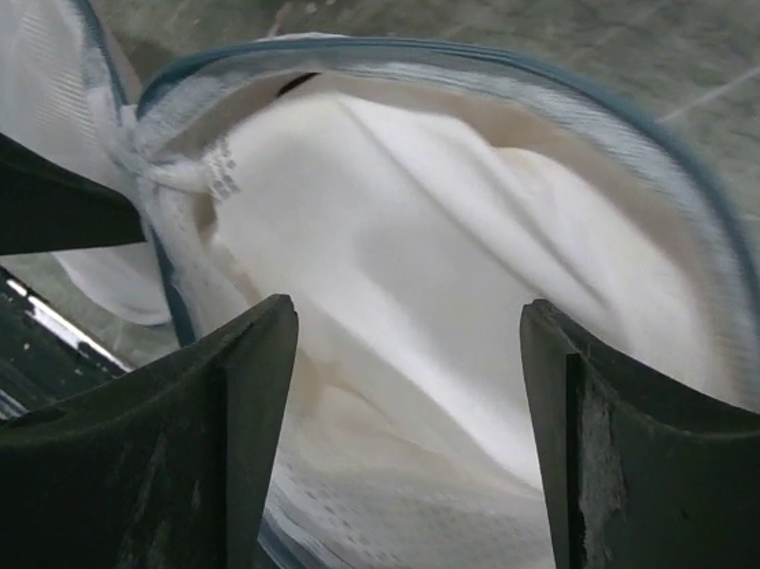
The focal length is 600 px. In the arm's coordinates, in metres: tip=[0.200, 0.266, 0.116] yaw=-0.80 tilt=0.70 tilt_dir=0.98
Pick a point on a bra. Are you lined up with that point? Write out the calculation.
Bra: pixel (428, 226)
Going straight down, the gripper lands at: (428, 282)
Offset right in the picture ≈ 0.001 m
Offset up in the picture ≈ 0.017 m
Picture right, in the arm's axes = (cos(yaw), sin(yaw)) = (cos(-0.80), sin(-0.80)) = (0.697, -0.717)
Picture up, in the arm's axes = (-sin(yaw), cos(yaw)) = (0.717, 0.697)
Move = offset right * picture right + offset up * picture up = 0.001 * (0.697, -0.717) + 0.017 * (0.717, 0.697) = (0.013, 0.011) m
New position = tip + move = (0.200, 0.266) + (0.013, 0.011) = (0.213, 0.277) m
Length of the move = sqrt(0.013^2 + 0.011^2) = 0.017 m
Lined up (within 0.02 m)? 0.017 < 0.02, so yes
